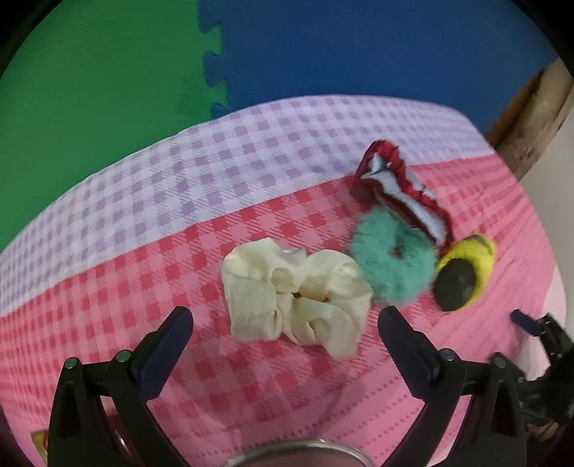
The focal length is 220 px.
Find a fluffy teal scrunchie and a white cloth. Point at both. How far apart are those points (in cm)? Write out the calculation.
Fluffy teal scrunchie: at (395, 257), depth ~ 14.8 cm
White cloth: at (315, 299), depth ~ 14.0 cm
Gap in the image plane ~ 6.6 cm
Depth gap = 14.8 - 14.0 = 0.8 cm
Straight-line distance = sqrt(gap in the image plane**2 + depth gap**2) = sqrt(6.6**2 + 0.8**2) = 6.6 cm
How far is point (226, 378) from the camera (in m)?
0.129
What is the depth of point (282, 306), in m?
0.133
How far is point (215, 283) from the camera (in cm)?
15.8
